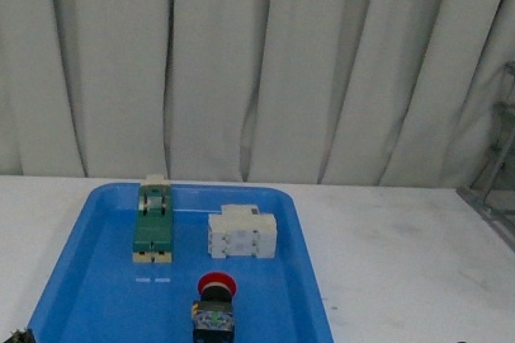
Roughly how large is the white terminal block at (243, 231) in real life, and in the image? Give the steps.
True size ≈ 7.6 cm
Edges: (208, 231), (275, 231)
Size in the image = 275 − 208 = 67 px
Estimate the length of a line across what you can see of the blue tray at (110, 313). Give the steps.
True size ≈ 25.9 cm
Edges: (52, 273), (317, 283)
Size in the image = √((317 − 52)² + (283 − 273)²) = 265 px
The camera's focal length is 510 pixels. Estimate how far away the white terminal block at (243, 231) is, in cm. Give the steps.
Distance = focal length × true size / size in the image = 510 × 7.6 / 67 = 57.9 cm
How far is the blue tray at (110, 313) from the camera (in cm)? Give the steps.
Distance = focal length × true size / size in the image = 510 × 25.9 / 265 = 49.8 cm
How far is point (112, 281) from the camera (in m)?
0.55
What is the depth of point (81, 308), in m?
0.51
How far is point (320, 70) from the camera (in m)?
0.63
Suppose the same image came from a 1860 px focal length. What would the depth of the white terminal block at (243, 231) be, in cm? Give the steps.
Distance = focal length × true size / size in the image = 1860 × 7.6 / 67 = 211.0 cm
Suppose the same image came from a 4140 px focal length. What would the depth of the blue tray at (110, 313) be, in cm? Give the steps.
Distance = focal length × true size / size in the image = 4140 × 25.9 / 265 = 404.6 cm
